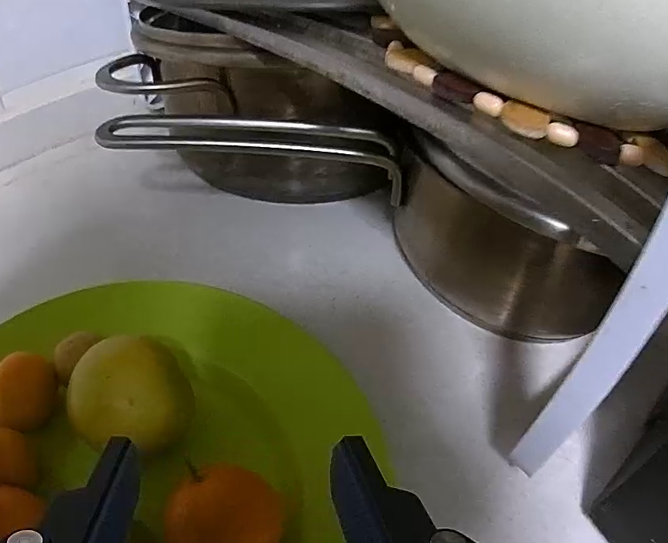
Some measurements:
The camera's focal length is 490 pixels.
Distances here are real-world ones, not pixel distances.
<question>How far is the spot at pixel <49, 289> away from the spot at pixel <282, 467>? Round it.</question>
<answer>17 cm</answer>
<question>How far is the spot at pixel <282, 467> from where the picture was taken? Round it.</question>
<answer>18 cm</answer>
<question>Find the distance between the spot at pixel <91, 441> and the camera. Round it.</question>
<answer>16 cm</answer>
